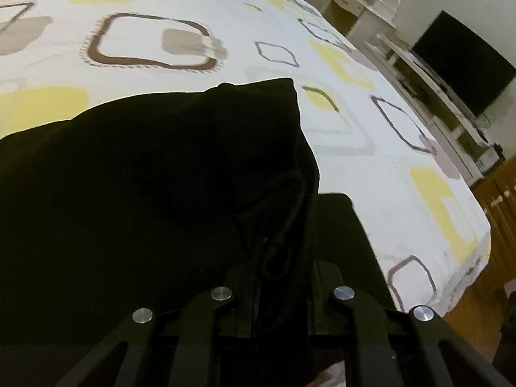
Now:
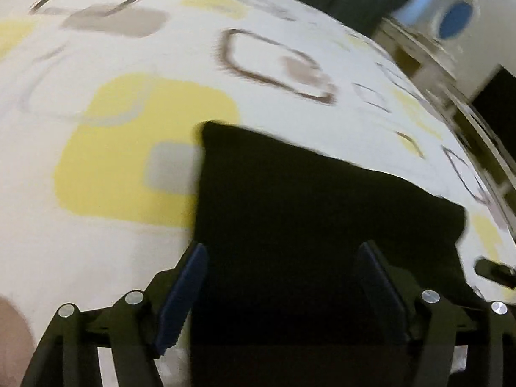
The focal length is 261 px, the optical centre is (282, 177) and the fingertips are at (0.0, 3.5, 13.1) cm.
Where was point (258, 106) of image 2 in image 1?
[114, 92]
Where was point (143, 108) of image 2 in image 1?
[3, 126]
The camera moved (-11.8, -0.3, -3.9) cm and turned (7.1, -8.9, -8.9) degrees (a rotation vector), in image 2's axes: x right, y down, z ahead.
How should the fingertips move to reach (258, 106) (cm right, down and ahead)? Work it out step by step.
Same point in image 1: (114, 92)
Lens distortion: too large to triangulate
Estimated depth ≈ 34.6 cm
Right of the camera ≈ -3.2 cm
Down from the camera ≈ -9.7 cm
From the fingertips = (right, down, depth) - fingertips = (-3.2, -9.7, 34.6) - (0.0, 3.5, 13.1) = (-3.2, -13.2, 21.5) cm
If I closed now, would that point be between the fingertips? no
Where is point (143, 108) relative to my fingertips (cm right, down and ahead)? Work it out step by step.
Same point in image 1: (3, 126)
Lens distortion: too large to triangulate
Estimated depth ≈ 24.4 cm
Right of the camera ≈ -14.9 cm
Down from the camera ≈ -7.4 cm
From the fingertips = (right, down, depth) - fingertips = (-14.9, -7.4, 24.4) - (0.0, 3.5, 13.1) = (-14.9, -10.9, 11.3) cm
If I closed now, would that point be between the fingertips? no
